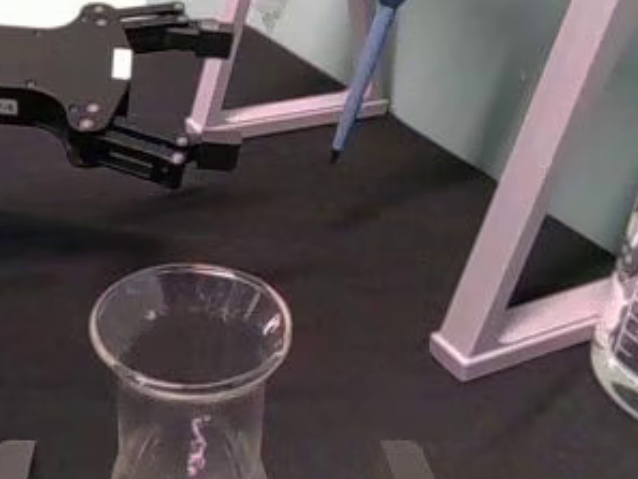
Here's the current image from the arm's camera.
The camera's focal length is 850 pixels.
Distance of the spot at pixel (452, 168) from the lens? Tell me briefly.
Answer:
I'd say 60.7 cm.
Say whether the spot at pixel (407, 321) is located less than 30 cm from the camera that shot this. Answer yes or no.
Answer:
No.
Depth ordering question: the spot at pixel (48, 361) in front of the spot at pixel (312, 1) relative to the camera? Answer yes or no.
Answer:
Yes.
